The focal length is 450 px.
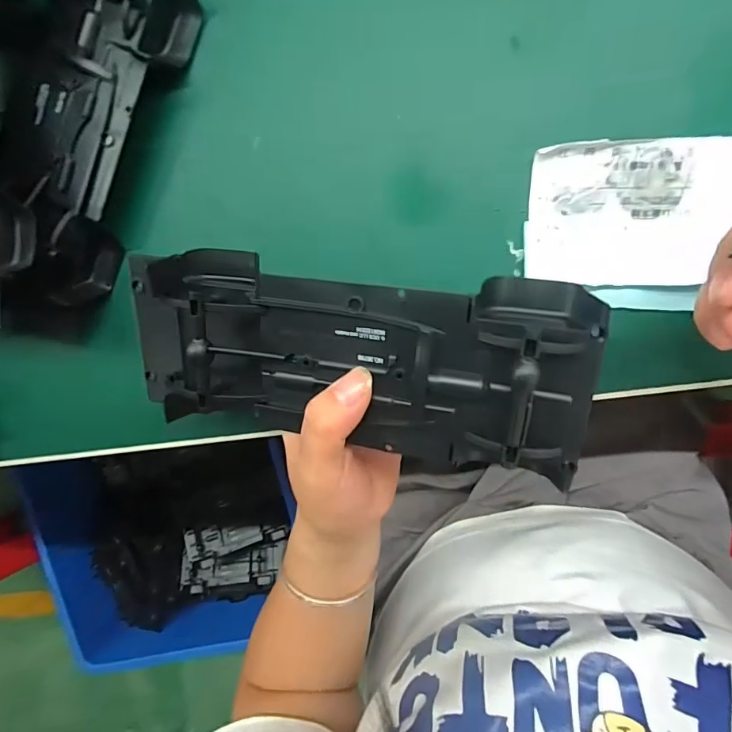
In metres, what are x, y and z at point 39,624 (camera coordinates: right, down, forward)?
(-1.111, 0.880, 1.541)

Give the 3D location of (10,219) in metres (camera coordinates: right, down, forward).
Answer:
(-0.173, -0.071, 0.221)

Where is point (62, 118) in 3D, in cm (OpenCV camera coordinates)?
(-15.2, -12.3, 22.6)

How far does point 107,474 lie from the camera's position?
32.42 inches

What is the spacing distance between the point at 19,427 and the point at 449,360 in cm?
29.6

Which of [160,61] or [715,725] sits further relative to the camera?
[160,61]

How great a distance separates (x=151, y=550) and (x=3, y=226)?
775mm

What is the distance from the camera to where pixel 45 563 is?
79.9 centimetres

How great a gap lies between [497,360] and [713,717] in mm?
174

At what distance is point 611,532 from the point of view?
1.083ft

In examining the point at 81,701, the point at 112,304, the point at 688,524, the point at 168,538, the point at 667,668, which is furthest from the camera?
the point at 81,701

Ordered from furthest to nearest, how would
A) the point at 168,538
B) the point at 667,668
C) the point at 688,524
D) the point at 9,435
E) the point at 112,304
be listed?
the point at 168,538 → the point at 688,524 → the point at 9,435 → the point at 112,304 → the point at 667,668

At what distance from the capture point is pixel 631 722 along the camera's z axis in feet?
0.642

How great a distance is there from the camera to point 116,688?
1697 mm

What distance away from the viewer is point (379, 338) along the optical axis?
0.174m

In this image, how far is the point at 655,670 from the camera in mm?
203

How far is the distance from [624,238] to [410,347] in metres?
0.130

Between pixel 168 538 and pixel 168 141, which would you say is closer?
pixel 168 141

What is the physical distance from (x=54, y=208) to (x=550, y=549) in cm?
36.9

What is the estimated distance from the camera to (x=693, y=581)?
0.317 metres

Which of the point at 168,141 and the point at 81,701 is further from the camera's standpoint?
the point at 81,701

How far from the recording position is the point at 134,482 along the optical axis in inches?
32.31
